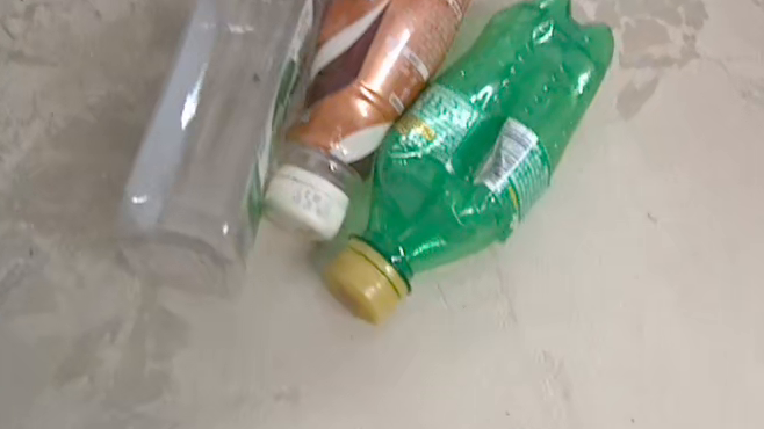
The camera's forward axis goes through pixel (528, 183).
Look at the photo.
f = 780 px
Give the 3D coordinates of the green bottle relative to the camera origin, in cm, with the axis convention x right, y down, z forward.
[-0.6, -0.9, 32.7]
